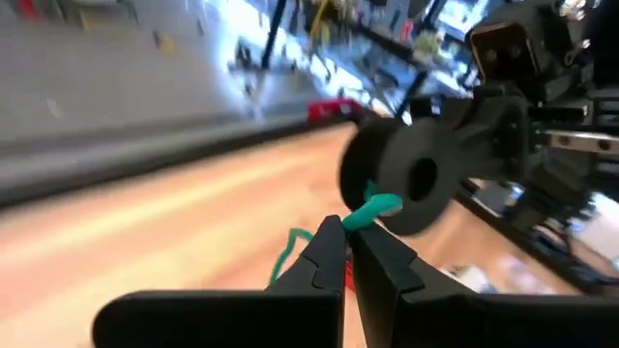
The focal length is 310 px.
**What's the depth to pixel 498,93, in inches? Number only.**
8.9

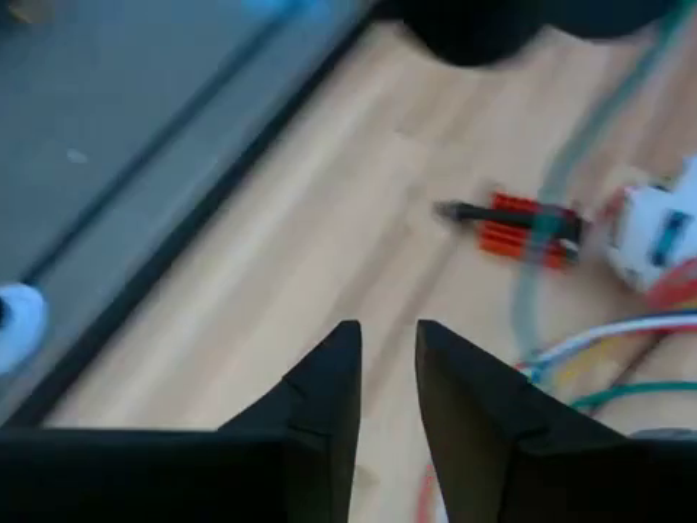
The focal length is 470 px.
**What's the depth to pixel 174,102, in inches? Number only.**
70.7

